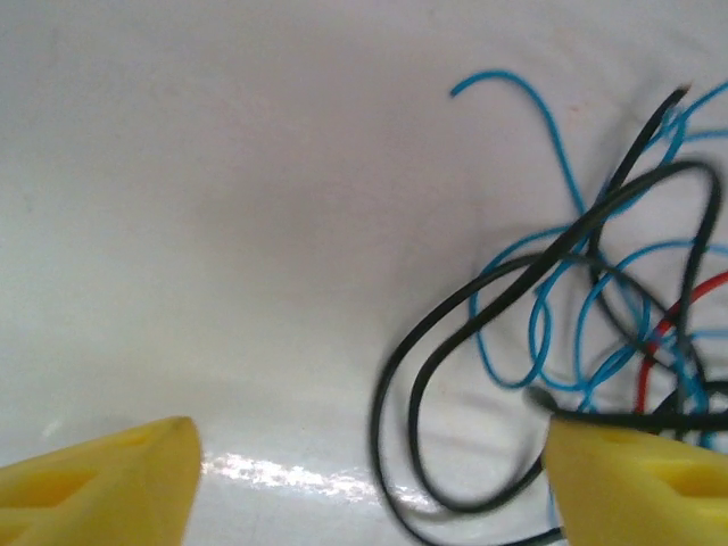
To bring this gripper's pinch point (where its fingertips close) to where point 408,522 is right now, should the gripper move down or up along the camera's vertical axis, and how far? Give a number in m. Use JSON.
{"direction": "down", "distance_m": 0.040}

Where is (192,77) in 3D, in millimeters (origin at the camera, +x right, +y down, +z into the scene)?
(-41, -47, 107)

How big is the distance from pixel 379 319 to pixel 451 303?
21 millimetres

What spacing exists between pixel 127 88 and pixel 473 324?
4.23 inches

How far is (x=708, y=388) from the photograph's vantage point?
146 mm

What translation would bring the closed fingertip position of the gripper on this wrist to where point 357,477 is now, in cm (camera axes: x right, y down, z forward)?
(-0.4, 2.4, 3.4)

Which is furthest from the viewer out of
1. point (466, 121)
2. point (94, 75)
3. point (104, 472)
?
point (466, 121)

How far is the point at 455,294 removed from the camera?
12.7cm

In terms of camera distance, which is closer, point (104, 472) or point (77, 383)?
point (104, 472)

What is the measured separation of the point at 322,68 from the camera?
0.373 feet

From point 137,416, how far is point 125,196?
0.055 meters

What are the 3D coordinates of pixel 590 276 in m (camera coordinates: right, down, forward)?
(0.070, 0.001, 0.138)

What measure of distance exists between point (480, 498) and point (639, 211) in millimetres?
103

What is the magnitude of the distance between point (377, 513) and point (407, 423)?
1.11 inches

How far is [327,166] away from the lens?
0.382 feet

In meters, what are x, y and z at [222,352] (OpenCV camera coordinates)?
(-0.037, 0.021, 0.115)

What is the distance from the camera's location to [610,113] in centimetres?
13.4

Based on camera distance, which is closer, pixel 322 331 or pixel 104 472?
pixel 104 472

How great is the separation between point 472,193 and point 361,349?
0.054 meters

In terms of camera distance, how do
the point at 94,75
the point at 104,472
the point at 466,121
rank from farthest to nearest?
the point at 466,121, the point at 94,75, the point at 104,472

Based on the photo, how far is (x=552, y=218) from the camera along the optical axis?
13.3 centimetres

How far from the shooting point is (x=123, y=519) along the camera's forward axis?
6.6 centimetres

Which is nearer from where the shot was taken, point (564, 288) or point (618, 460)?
point (618, 460)

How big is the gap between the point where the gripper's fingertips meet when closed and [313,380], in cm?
3.2

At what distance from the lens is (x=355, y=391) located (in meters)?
0.124

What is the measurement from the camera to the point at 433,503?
134 millimetres

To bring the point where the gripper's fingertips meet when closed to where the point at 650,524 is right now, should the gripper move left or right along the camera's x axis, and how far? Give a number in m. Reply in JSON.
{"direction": "right", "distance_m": 0.037}
